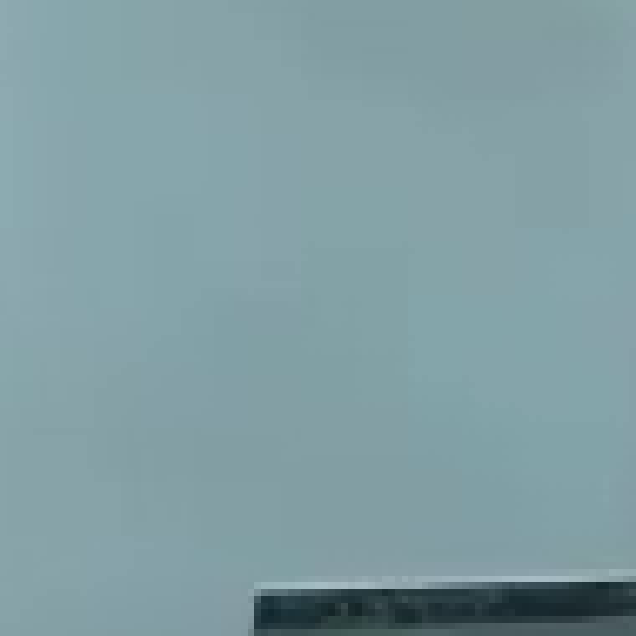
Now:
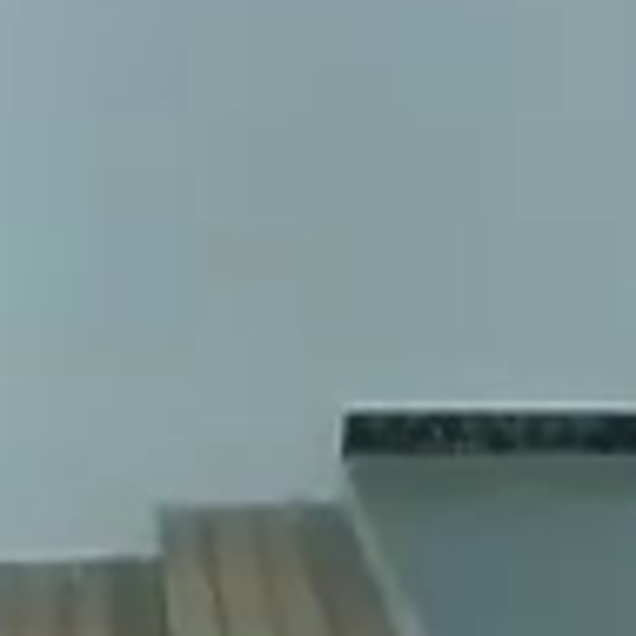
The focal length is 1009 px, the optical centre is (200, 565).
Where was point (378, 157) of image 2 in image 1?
[284, 350]
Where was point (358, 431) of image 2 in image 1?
[268, 610]
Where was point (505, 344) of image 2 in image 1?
[407, 522]
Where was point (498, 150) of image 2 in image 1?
[397, 341]
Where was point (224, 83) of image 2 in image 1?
[138, 282]
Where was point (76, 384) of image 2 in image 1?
out of view
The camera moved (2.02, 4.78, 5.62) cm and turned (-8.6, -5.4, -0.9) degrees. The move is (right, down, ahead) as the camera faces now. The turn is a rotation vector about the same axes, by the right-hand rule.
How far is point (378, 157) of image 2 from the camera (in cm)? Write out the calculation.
Match in image 1: (284, 350)
Lens distortion: too large to triangulate
Depth by eye ~ 162.0 cm
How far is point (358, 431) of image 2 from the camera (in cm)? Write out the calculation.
Match in image 1: (268, 610)
Lens distortion: small
Corrected for the turn = (268, 610) rotated by (8.6, 5.4, 0.9) degrees = (366, 460)
Shift in y = 460 - 431 = 29 px
Pixels from centre = 460 - 565 = -105 px
Depth = (focal length * move down - pixels from centre * move ahead) / shift = (1009 * 4.78 - (-105) * 5.62) / 29 = (4823.02 - (-590.1)) / 29 = 5413.12 / 29 = 186.7 cm
